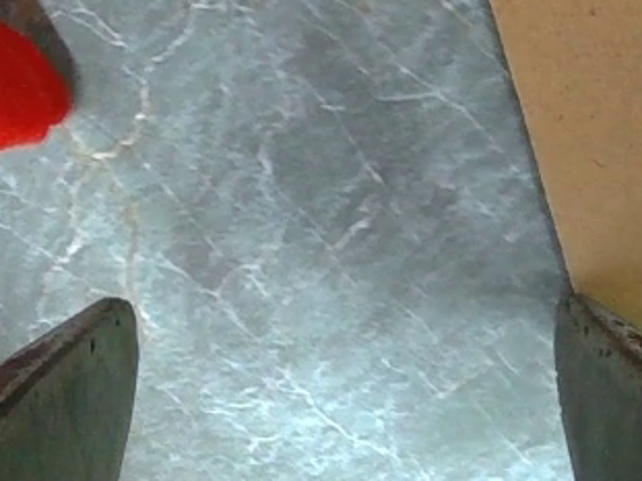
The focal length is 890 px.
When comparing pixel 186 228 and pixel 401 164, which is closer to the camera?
pixel 401 164

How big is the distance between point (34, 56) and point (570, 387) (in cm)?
10.7

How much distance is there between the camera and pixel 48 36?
0.162m

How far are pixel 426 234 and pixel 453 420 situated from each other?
0.038 m

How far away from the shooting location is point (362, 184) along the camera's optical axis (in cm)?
15.3

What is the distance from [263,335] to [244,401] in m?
0.017

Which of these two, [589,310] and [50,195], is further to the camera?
[50,195]

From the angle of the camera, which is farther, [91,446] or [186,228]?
[186,228]

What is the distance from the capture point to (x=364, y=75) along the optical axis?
14.4cm

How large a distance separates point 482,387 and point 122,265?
0.074m

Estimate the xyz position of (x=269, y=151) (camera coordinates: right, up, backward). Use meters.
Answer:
(-0.009, 0.016, -0.156)

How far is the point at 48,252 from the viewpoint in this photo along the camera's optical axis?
0.183 metres

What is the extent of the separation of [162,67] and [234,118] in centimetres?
1.6

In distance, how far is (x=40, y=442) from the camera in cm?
10.4

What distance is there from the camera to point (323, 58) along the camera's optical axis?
5.73 inches

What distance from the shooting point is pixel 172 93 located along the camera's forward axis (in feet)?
0.519

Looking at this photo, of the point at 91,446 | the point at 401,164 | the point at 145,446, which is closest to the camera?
the point at 91,446

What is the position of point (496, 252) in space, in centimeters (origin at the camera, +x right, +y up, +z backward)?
(3.0, -0.2, -15.0)

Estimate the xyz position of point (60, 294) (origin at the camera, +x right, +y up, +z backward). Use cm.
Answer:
(-5.4, -1.1, -18.7)

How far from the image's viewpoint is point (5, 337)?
0.198m

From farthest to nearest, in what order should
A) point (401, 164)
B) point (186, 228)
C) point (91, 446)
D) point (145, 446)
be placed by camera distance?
point (145, 446)
point (186, 228)
point (401, 164)
point (91, 446)

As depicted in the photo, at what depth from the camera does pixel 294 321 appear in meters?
0.170
